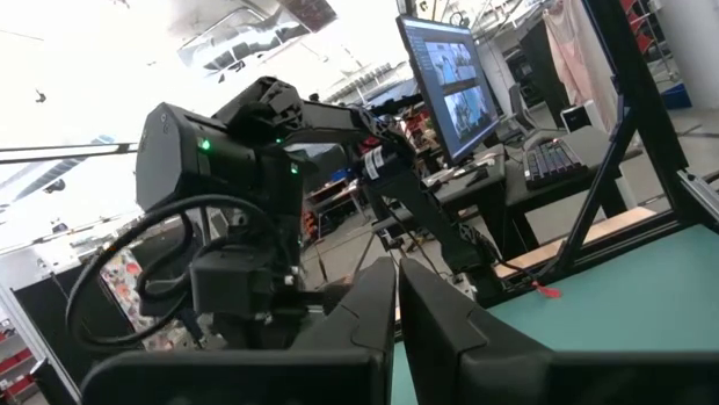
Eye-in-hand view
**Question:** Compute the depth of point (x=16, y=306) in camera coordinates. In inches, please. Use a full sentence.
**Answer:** The camera is separated from point (x=16, y=306) by 140.1 inches.

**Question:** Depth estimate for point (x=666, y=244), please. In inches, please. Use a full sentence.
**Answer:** From where the picture was taken, point (x=666, y=244) is about 24.1 inches away.

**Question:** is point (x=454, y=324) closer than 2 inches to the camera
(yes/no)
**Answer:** No.

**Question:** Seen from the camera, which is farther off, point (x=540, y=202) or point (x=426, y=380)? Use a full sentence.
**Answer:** Of point (x=540, y=202) and point (x=426, y=380), the more remote from the camera is point (x=540, y=202).

